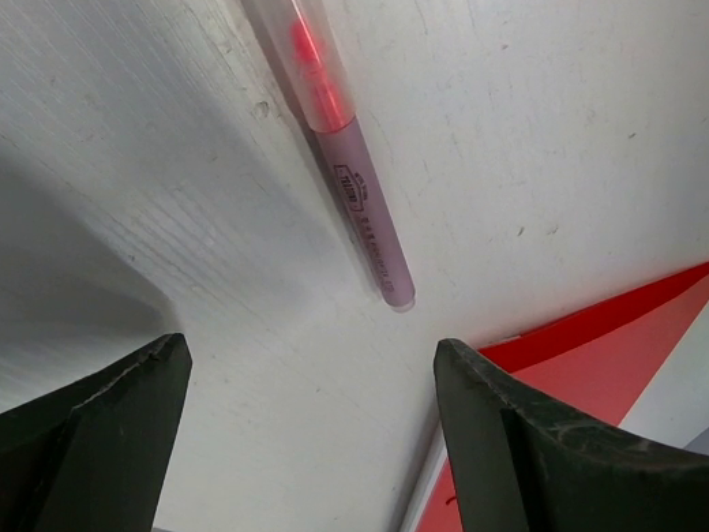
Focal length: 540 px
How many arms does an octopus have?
Eight arms.
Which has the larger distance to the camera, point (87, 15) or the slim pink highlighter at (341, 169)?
slim pink highlighter at (341, 169)
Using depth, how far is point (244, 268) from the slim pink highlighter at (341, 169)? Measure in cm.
4.0
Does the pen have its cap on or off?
The pen's clear cap is on.
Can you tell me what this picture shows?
A slim pinkish-purple pen with a clear cap lies on a scuffed white surface in front of two dark gripper fingers, with something red and white off to the right.
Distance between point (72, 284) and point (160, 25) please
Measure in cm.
6.5
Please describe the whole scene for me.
Two dark gripper fingers reach in from the bottom of the view, held apart over a worn white surface. A slender pinkish-purple pen with a see-through cap lies beyond them, and a flat red and white item sits at the lower right. Soft shadows fall across the left side.
